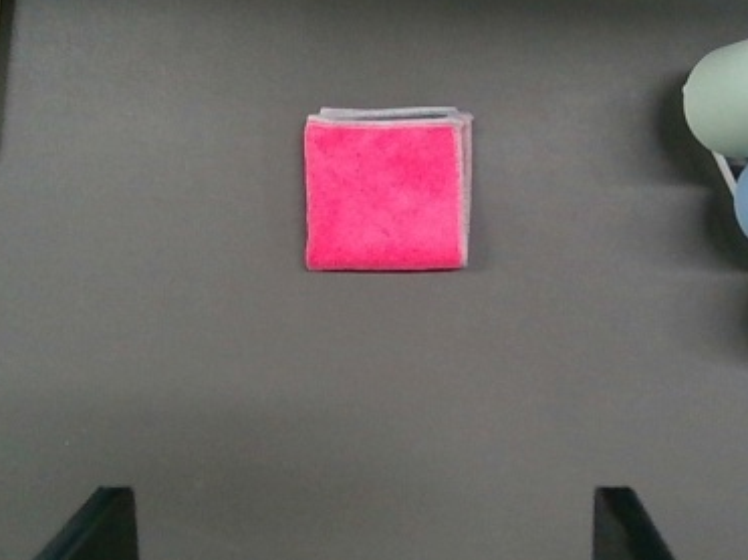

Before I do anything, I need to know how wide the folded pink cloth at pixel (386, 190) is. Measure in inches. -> 4.9
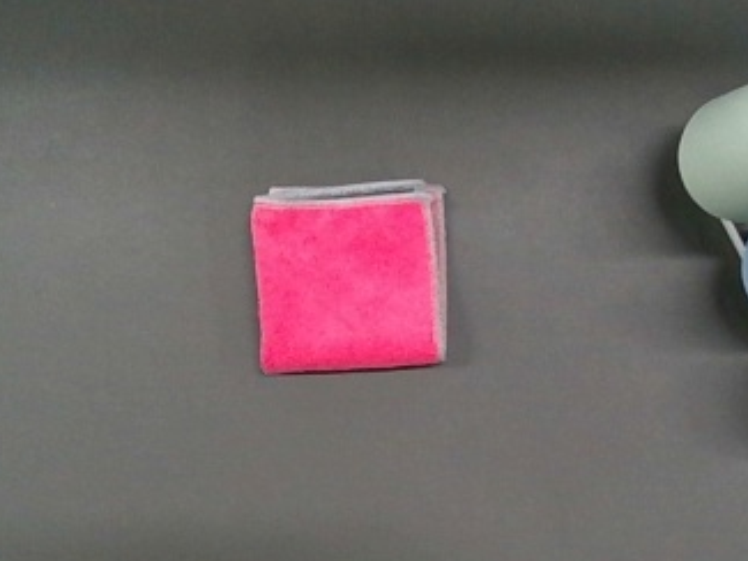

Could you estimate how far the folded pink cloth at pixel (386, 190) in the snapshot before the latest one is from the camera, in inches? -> 23.0
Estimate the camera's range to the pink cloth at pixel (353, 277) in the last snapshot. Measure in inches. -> 22.9
